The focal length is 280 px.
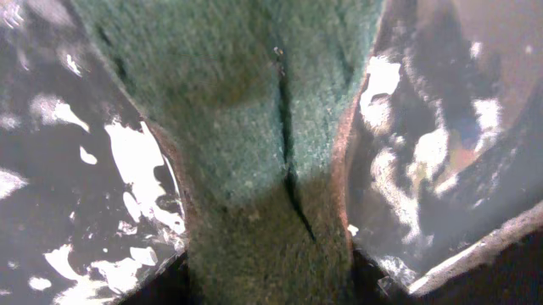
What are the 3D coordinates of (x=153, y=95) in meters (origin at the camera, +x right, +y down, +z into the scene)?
(-0.027, -0.013, 0.064)

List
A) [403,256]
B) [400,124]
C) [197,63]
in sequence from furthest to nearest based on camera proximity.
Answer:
[403,256] → [400,124] → [197,63]

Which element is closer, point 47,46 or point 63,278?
point 47,46

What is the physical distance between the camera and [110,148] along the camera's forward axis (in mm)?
78

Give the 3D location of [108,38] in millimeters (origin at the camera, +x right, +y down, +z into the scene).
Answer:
(-36, -25, 60)

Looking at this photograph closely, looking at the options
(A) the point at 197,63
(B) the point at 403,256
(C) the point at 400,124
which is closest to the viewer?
(A) the point at 197,63

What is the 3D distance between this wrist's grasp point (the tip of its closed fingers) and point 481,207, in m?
0.076

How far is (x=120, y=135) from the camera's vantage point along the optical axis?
7.7 cm

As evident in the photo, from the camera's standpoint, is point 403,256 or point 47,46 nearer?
point 47,46

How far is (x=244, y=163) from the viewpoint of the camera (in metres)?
0.066

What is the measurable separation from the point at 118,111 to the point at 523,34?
11.0cm

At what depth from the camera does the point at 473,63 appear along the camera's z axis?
0.075 metres

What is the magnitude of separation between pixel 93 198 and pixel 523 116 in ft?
0.437

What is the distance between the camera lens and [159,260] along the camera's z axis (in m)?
0.095

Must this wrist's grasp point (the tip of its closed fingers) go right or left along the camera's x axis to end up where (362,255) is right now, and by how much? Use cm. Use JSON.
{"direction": "right", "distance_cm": 2.7}

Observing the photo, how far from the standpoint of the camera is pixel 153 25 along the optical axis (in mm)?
59

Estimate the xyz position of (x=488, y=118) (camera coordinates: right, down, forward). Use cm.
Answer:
(6.5, -1.1, 8.2)

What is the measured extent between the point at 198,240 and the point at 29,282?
0.075 meters

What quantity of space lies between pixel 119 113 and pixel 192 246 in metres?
0.041

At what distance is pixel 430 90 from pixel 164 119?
0.236ft

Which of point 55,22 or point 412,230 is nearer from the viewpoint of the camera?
point 55,22

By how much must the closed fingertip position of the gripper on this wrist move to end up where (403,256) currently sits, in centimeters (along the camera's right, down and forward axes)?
(5.0, 0.5, 0.7)

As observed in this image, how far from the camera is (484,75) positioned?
0.250 ft

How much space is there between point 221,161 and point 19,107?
0.056 metres

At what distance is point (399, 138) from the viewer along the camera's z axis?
0.083 metres

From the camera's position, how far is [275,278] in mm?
67
